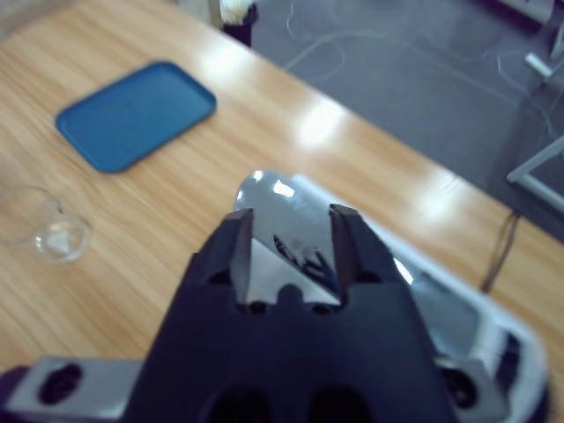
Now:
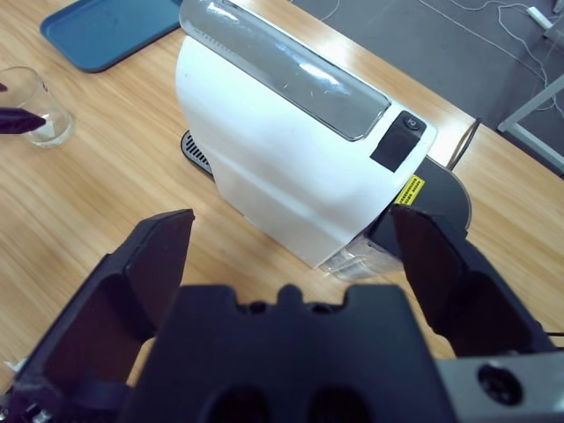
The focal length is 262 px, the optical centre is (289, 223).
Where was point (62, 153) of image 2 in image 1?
[76, 271]
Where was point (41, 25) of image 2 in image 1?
[56, 118]
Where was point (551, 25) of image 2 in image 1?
[550, 72]
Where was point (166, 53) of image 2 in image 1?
[192, 150]
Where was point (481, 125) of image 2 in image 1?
[520, 218]
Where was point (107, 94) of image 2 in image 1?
[128, 198]
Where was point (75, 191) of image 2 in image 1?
[88, 318]
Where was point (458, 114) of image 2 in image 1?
[493, 207]
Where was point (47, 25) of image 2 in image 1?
[62, 117]
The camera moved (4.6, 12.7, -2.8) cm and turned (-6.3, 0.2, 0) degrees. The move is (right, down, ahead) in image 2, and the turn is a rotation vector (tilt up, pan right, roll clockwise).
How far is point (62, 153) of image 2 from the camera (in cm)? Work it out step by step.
Match in image 1: (76, 271)
Lens distortion: small
Corrected for the turn = (76, 271) rotated by (6.3, -0.2, 0) degrees = (77, 242)
Disparity in y = 242 − 153 = 89 px
Pixels from centre = 242 − 223 = 19 px
Depth = (focal length × move down − pixels from centre × move ahead) ÷ disparity = (262 × 12.7 − 19 × (-2.8)) ÷ 89 = (3327.4 − (-53.2)) ÷ 89 = 3380.6 ÷ 89 = 38.0 cm
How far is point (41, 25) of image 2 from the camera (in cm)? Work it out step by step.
Match in image 1: (56, 118)
Lens distortion: too large to triangulate
Estimated depth ≈ 43.2 cm
